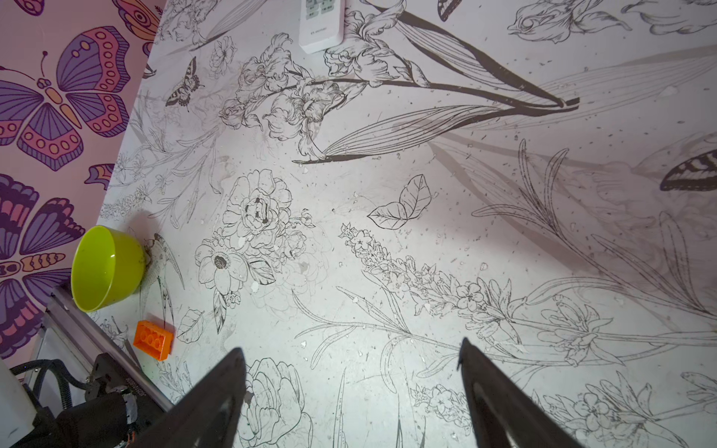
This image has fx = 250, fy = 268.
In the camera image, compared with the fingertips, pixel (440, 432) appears lower.
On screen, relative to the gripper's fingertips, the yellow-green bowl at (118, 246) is higher.
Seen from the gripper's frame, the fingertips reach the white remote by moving 0.022 m to the left, 0.135 m up and 0.300 m forward.
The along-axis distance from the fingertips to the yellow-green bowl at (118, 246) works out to 0.235 m.
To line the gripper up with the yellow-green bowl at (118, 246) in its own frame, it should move 0.318 m to the left and 0.101 m down.
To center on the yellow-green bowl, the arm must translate left.
